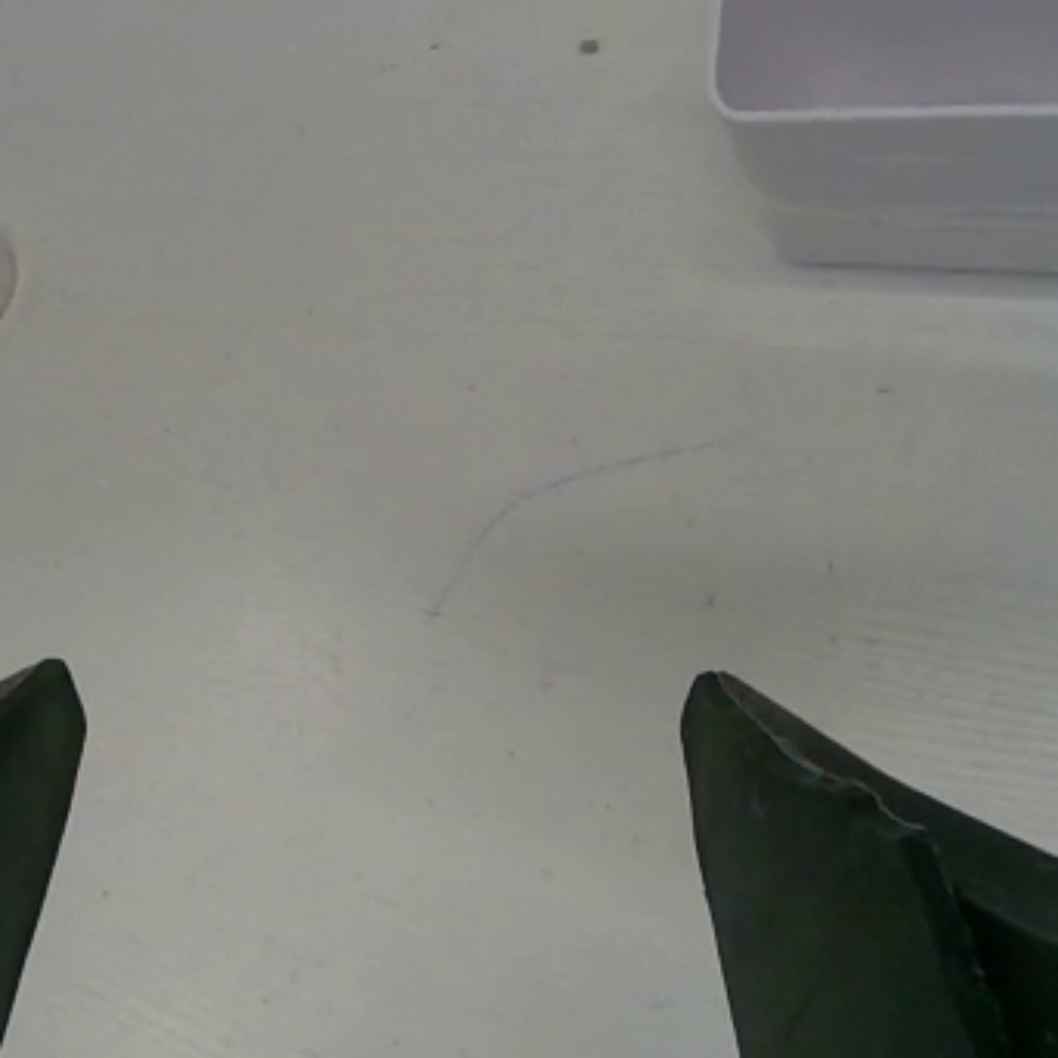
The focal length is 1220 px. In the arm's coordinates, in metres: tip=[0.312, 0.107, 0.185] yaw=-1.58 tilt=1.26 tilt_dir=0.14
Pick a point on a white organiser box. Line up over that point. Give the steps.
White organiser box: pixel (963, 35)
Spot straight below the gripper: (706, 843)
Gap right in the image ≈ 0.083 m
Gap up in the image ≈ 0.179 m
Image right, in the arm's axes = (cos(yaw), sin(yaw)) = (cos(-1.58), sin(-1.58)) = (-0.009, -1.000)
Image up, in the arm's axes = (-sin(yaw), cos(yaw)) = (1.000, -0.009)
Move = gap right × image right + gap up × image up = 0.083 × (-0.009, -1.000) + 0.179 × (1.000, -0.009) = (0.178, -0.085) m
New position = tip + move = (0.312, 0.107) + (0.178, -0.085) = (0.490, 0.022) m
Distance to move = √(0.178² + (-0.085)²) = 0.197 m
Lined up already (within 0.02 m)? 0.197 ≥ 0.02, so no
